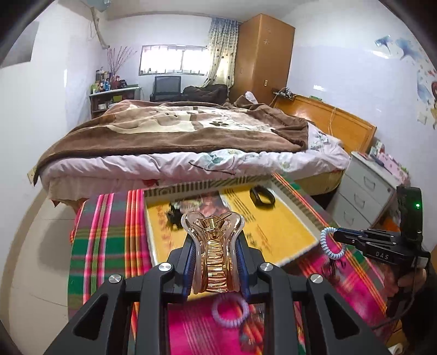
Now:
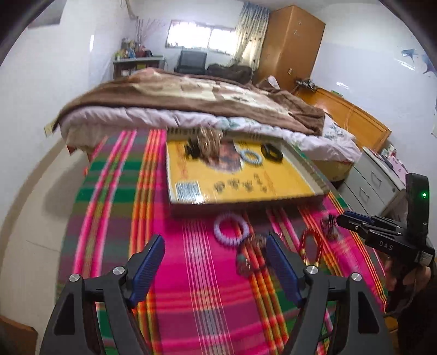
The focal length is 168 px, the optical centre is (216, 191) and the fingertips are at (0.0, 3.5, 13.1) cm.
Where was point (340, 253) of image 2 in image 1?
[345, 295]
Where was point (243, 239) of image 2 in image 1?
[244, 319]
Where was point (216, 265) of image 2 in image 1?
[220, 347]
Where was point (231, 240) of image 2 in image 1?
[232, 322]
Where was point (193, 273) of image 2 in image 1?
out of view
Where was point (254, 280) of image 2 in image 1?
[258, 350]
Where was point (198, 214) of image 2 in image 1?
[194, 300]
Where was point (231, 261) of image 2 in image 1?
[235, 342]
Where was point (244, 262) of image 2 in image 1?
[246, 342]
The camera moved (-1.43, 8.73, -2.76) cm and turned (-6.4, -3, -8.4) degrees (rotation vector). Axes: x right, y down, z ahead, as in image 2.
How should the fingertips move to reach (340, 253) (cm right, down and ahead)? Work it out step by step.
Same point in image 1: (345, 295)
Lens distortion: too large to triangulate
Estimated depth ≈ 23.1 cm
Right of the camera ≈ 22.9 cm
Down from the camera ≈ 11.5 cm
From the fingertips = (right, down, depth) − fingertips = (22.9, 11.5, 23.1) − (0.0, 3.5, 13.1) = (22.9, 8.0, 10.0) cm
Between the fingers? no
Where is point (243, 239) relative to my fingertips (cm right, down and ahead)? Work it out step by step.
Same point in image 1: (244, 319)
Lens distortion: too large to triangulate
Estimated depth ≈ 21.5 cm
Right of the camera ≈ 3.6 cm
Down from the camera ≈ 6.4 cm
From the fingertips = (right, down, depth) − fingertips = (3.6, 6.4, 21.5) − (0.0, 3.5, 13.1) = (3.6, 2.9, 8.4) cm
Between the fingers? no
